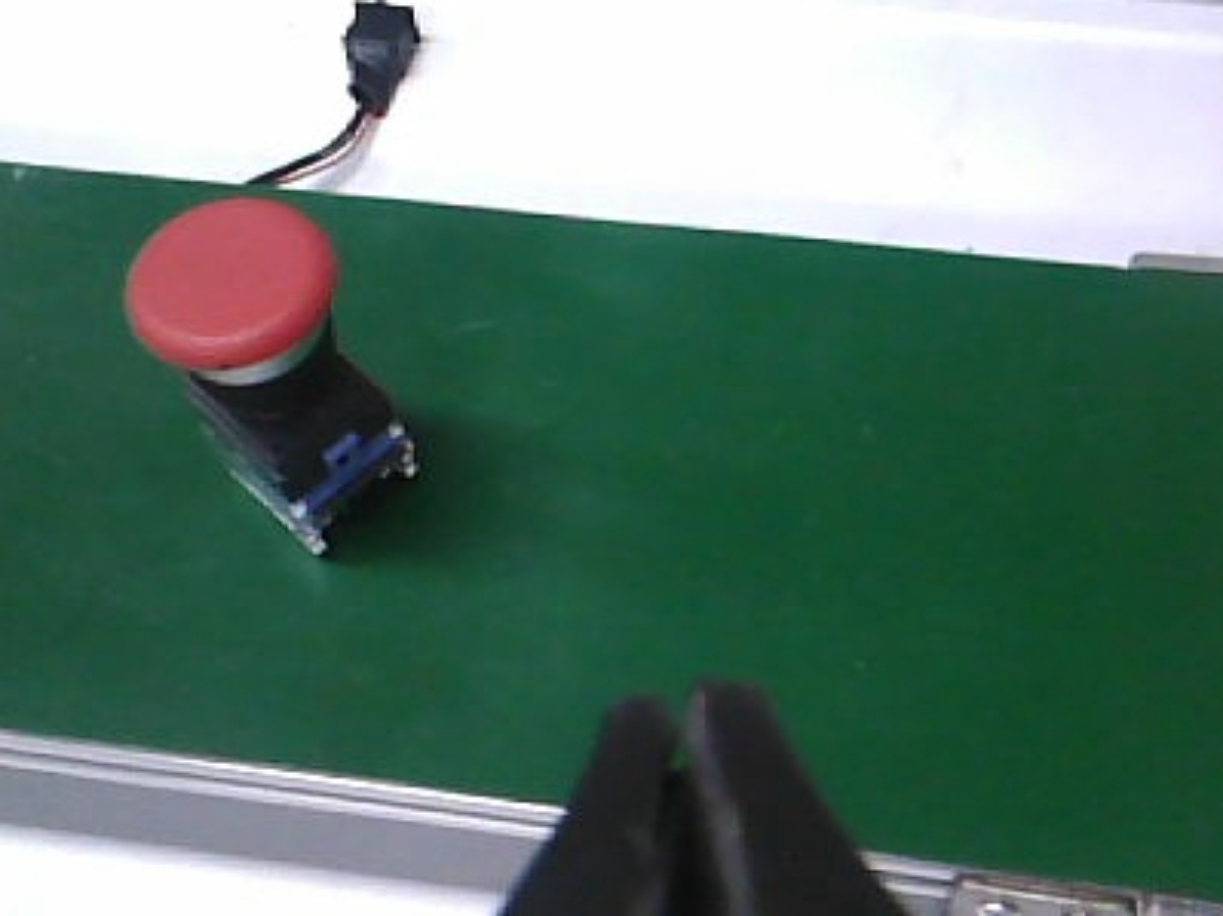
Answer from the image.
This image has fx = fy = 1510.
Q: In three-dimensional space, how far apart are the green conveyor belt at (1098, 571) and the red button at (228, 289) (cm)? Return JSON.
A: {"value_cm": 18.5}
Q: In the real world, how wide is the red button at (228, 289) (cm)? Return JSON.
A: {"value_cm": 3.5}
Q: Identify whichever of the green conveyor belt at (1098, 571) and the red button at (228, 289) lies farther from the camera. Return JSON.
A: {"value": "green conveyor belt"}
